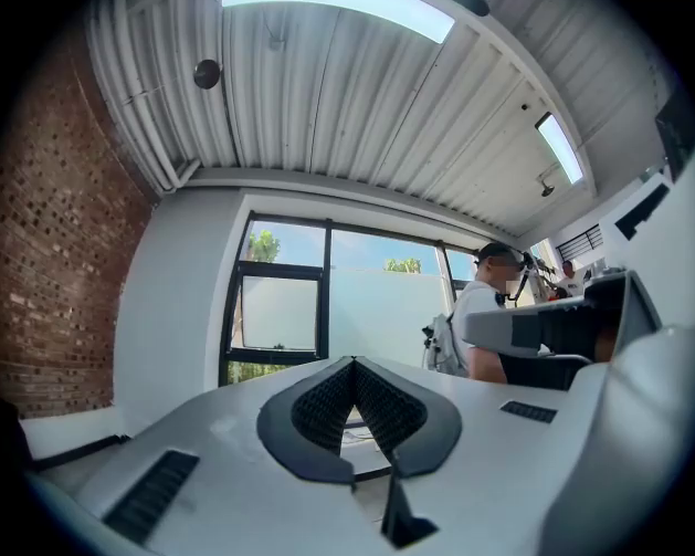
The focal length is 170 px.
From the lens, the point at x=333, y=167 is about 1.6 metres away.
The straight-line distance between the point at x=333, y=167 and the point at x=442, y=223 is 1.6 metres.
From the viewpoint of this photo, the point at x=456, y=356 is 0.7 metres away.
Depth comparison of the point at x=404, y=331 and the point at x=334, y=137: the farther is the point at x=404, y=331.
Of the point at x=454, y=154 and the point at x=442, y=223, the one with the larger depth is the point at x=442, y=223.
